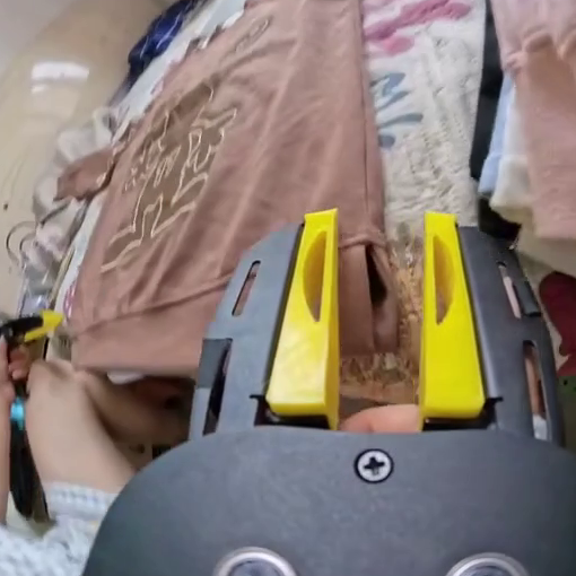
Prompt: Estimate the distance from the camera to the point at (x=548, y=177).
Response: 4.6 in

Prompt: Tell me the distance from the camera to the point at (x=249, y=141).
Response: 16.6 in

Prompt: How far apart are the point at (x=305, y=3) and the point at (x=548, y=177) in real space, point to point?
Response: 25.4 in

